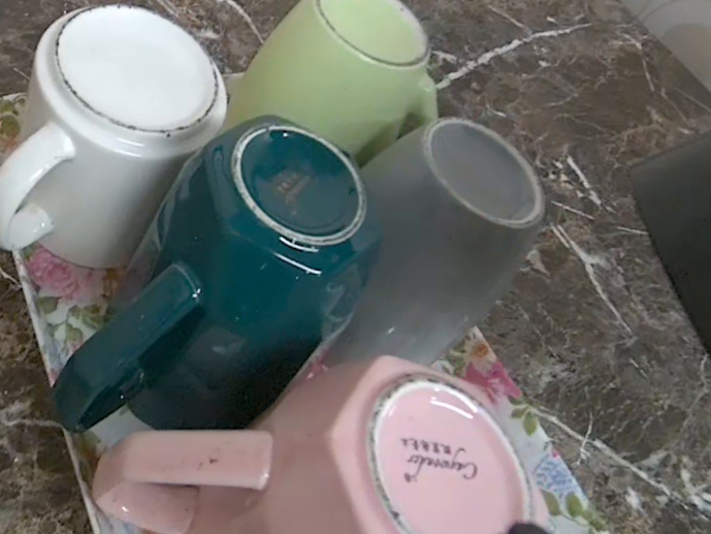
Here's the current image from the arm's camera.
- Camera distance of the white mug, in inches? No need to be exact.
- 10 inches, roughly.
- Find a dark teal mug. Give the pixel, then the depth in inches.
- (246,282), 9 inches
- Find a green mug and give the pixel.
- (344,66)
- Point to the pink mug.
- (344,517)
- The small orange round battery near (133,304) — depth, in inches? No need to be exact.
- I don't see the small orange round battery anywhere in the frame.
